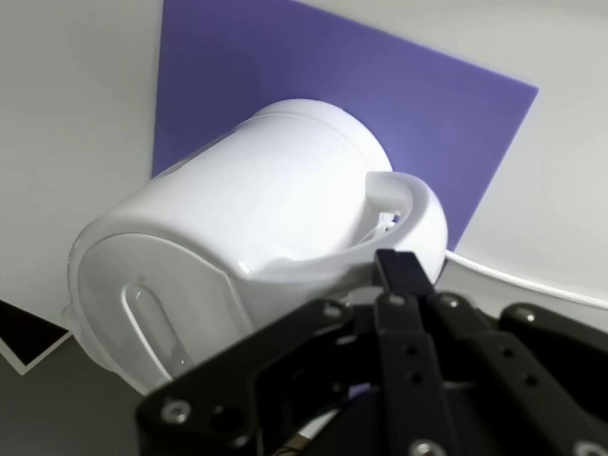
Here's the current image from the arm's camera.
Can you tell how far the spot at (317, 436) is from the camera? Roughly is fine. Answer: ~8 cm
Is the electric kettle at (280, 190) further away from the camera than the spot at (583, 147)? Answer: no
distance from camera to the spot at (78, 392)? Roughly is fine. Answer: ~127 cm
Give me the depth of the spot at (102, 418). Roughly is fine. Answer: ~130 cm
Do you think the spot at (152, 107) or the spot at (559, 401) is closer to the camera? Answer: the spot at (559, 401)
Camera-to-spot at (148, 197) range? Roughly is fine. Answer: ~20 cm
Measure how far the electric kettle at (280, 190) and the spot at (102, 418) are from each other. Roughly is fine. Answer: ~133 cm
